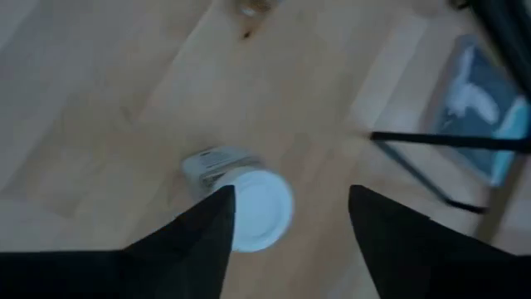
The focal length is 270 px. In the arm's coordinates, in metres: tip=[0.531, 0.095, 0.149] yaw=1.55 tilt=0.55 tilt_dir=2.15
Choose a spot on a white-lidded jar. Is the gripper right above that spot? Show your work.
White-lidded jar: pixel (248, 207)
Spot straight below the gripper: (260, 183)
Offset right in the picture ≈ -0.007 m
Offset up in the picture ≈ -0.012 m
Picture right, in the arm's axes = (cos(yaw), sin(yaw)) = (cos(1.55), sin(1.55)) = (0.021, 1.000)
Picture up, in the arm's axes = (-sin(yaw), cos(yaw)) = (-1.000, 0.021)
Move = offset right × picture right + offset up × picture up = -0.007 × (0.021, 1.000) + (-0.012) × (-1.000, 0.021) = (0.012, -0.007) m
Target = tip + move = (0.531, 0.095) + (0.012, -0.007) = (0.543, 0.088) m
Length of the move = √(0.012² + (-0.007)²) = 0.014 m
Lined up (within 0.02 m)? 0.014 < 0.02, so yes
